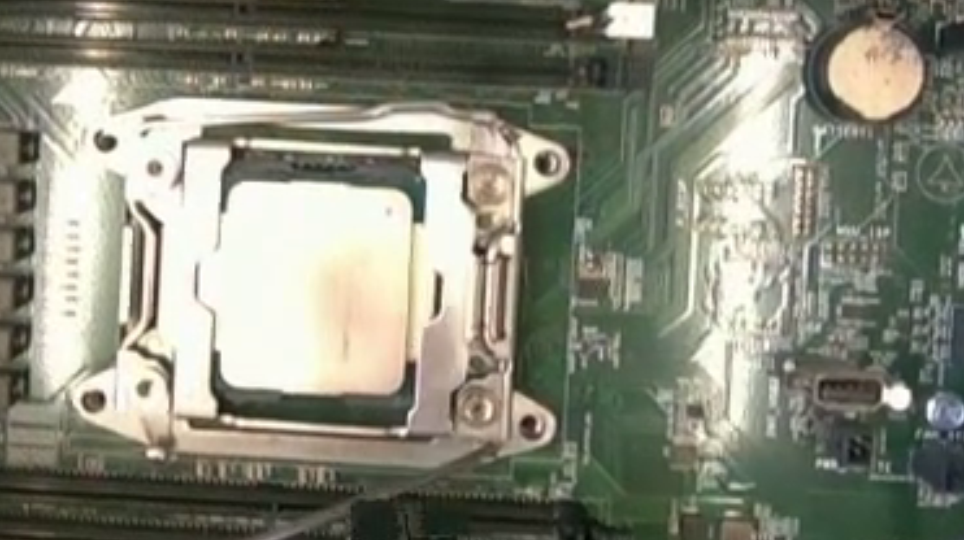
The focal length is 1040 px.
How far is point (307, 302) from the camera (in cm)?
21.2
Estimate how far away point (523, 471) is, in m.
0.22
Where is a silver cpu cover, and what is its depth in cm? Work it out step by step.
Location: (320, 250)
Edge pixels: (128, 272), (515, 290)
Apparent size = sqrt((515 - 128)^2 + (290 - 272)^2) = 387 px
True size ≈ 8.1 cm
Distance from the camera = focal length * true size / apparent size = 1040 * 8.1 / 387 = 21.8 cm
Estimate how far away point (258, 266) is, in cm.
21.3
